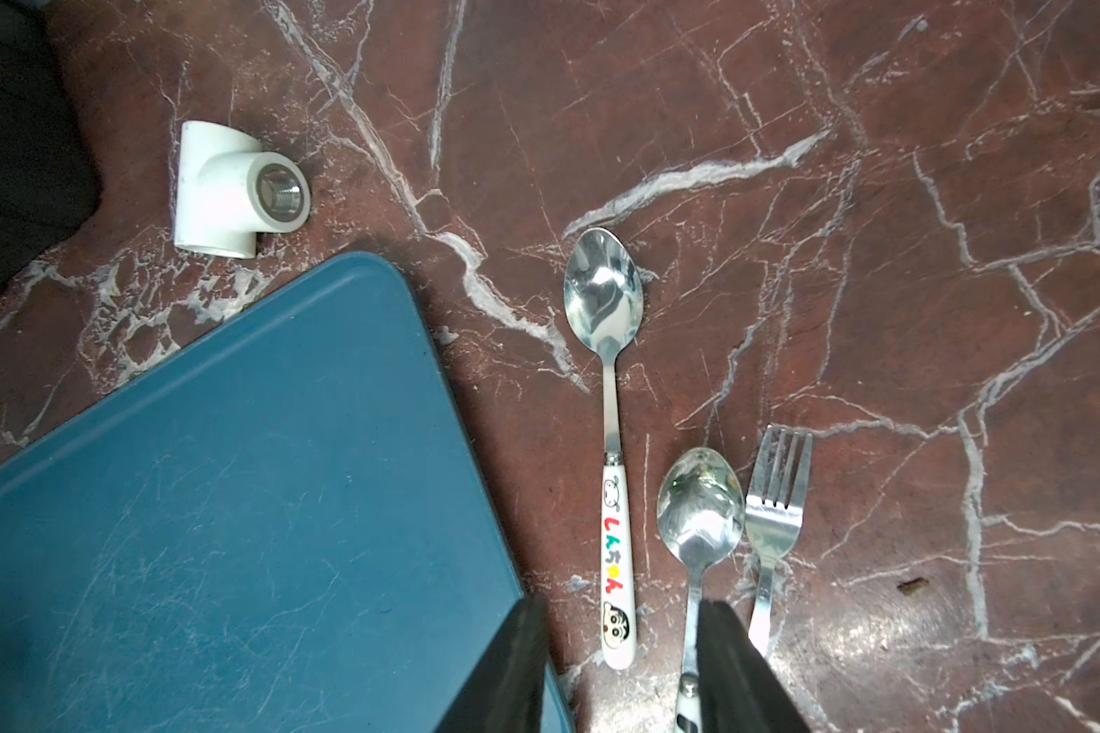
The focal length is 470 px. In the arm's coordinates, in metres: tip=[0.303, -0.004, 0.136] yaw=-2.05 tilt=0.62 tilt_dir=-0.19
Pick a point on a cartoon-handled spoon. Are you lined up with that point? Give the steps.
Cartoon-handled spoon: pixel (615, 561)
Going straight down, the gripper lands at: (671, 524)
Error right in the picture: about -0.026 m
Error up in the picture: about -0.019 m
Picture right, in the arm's axes = (cos(yaw), sin(yaw)) = (cos(-2.05), sin(-2.05)) = (-0.461, -0.887)
Picture up, in the arm's axes = (-sin(yaw), cos(yaw)) = (0.887, -0.461)
Move = error right * picture right + error up * picture up = -0.026 * (-0.461, -0.887) + (-0.019) * (0.887, -0.461) = (-0.005, 0.032) m
Target = tip + move = (0.303, -0.004) + (-0.005, 0.032) = (0.298, 0.028) m
Distance to move = sqrt((-0.005)^2 + 0.032^2) = 0.032 m
Lined up (within 0.02 m)? 0.032 >= 0.02, so no
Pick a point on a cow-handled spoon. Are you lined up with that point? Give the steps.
Cow-handled spoon: pixel (700, 517)
Going straight down, the gripper lands at: (671, 524)
Error right in the picture: about 0.012 m
Error up in the picture: about 0.003 m
Picture right, in the arm's axes = (cos(yaw), sin(yaw)) = (cos(-2.05), sin(-2.05)) = (-0.461, -0.887)
Picture up, in the arm's axes = (-sin(yaw), cos(yaw)) = (0.887, -0.461)
Move = error right * picture right + error up * picture up = 0.012 * (-0.461, -0.887) + 0.003 * (0.887, -0.461) = (-0.003, -0.012) m
Target = tip + move = (0.303, -0.004) + (-0.003, -0.012) = (0.300, -0.016) m
Distance to move = sqrt((-0.003)^2 + (-0.012)^2) = 0.012 m
Lined up (within 0.02 m)? 0.012 < 0.02, so yes
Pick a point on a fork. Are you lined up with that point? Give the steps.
Fork: pixel (774, 509)
Going straight down, the gripper lands at: (671, 524)
Error right in the picture: about 0.042 m
Error up in the picture: about 0.004 m
Picture right, in the arm's axes = (cos(yaw), sin(yaw)) = (cos(-2.05), sin(-2.05)) = (-0.461, -0.887)
Picture up, in the arm's axes = (-sin(yaw), cos(yaw)) = (0.887, -0.461)
Move = error right * picture right + error up * picture up = 0.042 * (-0.461, -0.887) + 0.004 * (0.887, -0.461) = (-0.016, -0.039) m
Target = tip + move = (0.303, -0.004) + (-0.016, -0.039) = (0.287, -0.043) m
Distance to move = sqrt((-0.016)^2 + (-0.039)^2) = 0.042 m
Lined up (within 0.02 m)? 0.042 >= 0.02, so no
